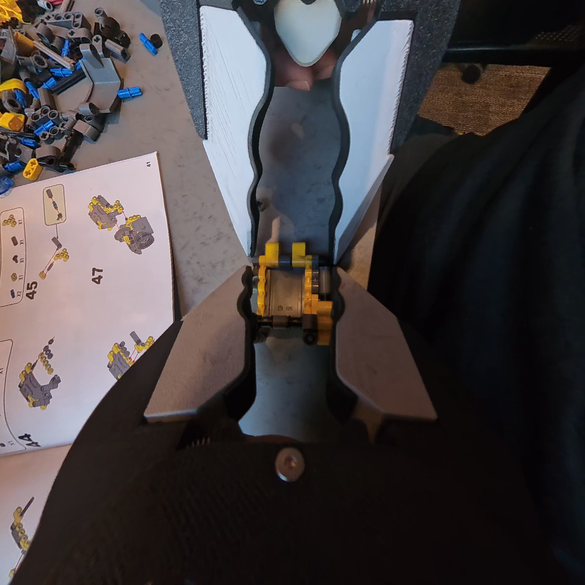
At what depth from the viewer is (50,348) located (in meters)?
0.148

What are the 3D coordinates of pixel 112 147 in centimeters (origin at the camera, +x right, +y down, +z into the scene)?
(-13.1, -10.5, 17.8)

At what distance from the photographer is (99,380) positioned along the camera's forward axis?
0.464 feet

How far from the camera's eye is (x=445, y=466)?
0.053 m

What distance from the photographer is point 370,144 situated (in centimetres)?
10.6

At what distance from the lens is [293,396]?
0.146 metres

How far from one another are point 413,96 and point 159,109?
0.580 feet

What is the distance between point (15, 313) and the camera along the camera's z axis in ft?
0.519

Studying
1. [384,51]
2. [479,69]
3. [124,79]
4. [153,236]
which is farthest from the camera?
[479,69]

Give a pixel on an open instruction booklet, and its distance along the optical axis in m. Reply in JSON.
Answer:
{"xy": [85, 285], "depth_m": 0.160}

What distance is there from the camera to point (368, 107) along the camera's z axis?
9.8cm

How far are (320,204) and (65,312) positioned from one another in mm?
176

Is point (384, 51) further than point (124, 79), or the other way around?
point (124, 79)

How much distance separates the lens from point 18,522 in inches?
5.05

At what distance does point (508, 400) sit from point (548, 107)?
15.3 cm

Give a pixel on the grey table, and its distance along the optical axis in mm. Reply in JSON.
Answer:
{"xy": [193, 221], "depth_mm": 166}

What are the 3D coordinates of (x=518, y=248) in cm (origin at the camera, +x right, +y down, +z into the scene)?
(10.3, -2.0, 11.2)

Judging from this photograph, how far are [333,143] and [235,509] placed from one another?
189 millimetres

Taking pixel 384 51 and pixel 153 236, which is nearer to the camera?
pixel 384 51
